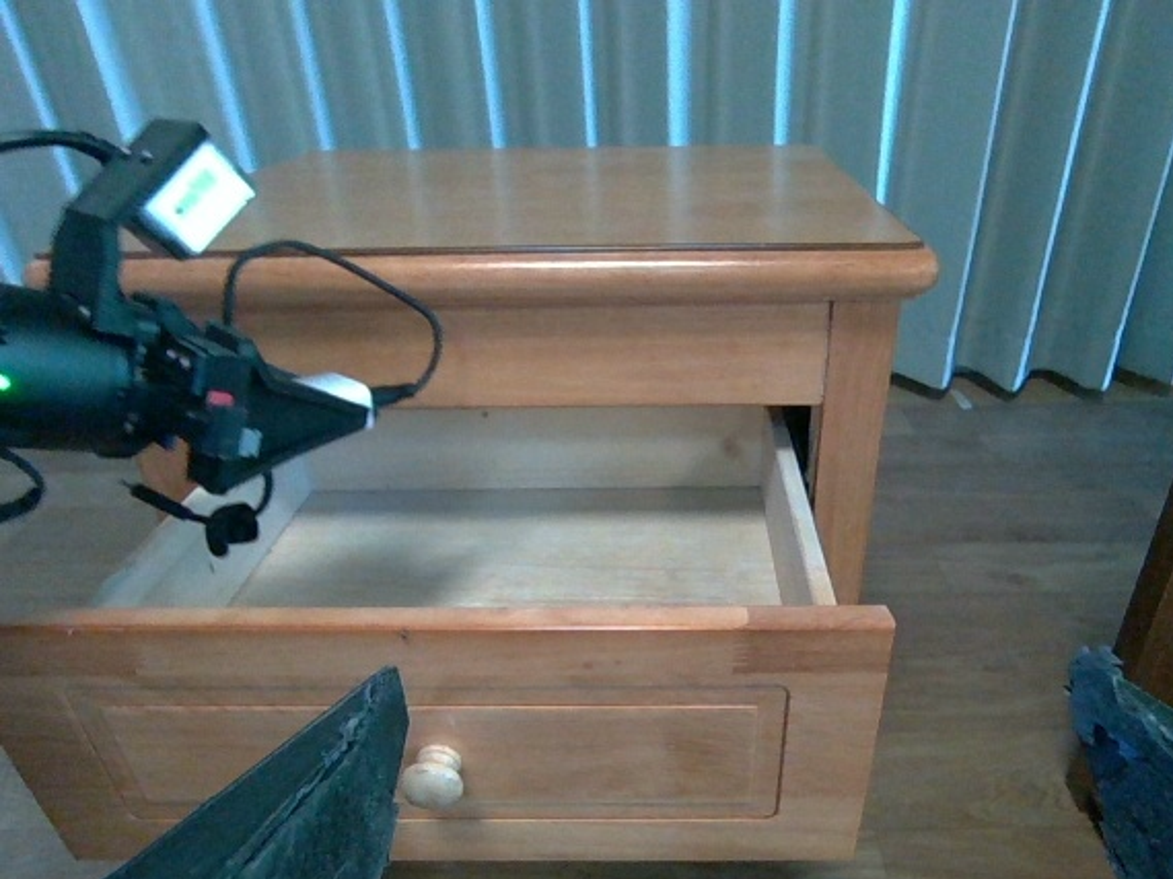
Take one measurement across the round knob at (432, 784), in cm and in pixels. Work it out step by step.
Physical size ≈ 2.4 cm
Edge pixels: (432, 746), (432, 807)
Size in pixels = 807 - 746 = 61 px
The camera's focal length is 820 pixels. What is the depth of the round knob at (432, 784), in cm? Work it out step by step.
Distance from the camera = focal length × physical size / size in pixels = 820 × 2.4 / 61 = 32.3 cm
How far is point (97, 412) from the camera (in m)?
0.284
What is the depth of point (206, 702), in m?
0.331
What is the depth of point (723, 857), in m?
0.378
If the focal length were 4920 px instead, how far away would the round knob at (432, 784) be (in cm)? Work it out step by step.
Distance from the camera = focal length × physical size / size in pixels = 4920 × 2.4 / 61 = 193.6 cm
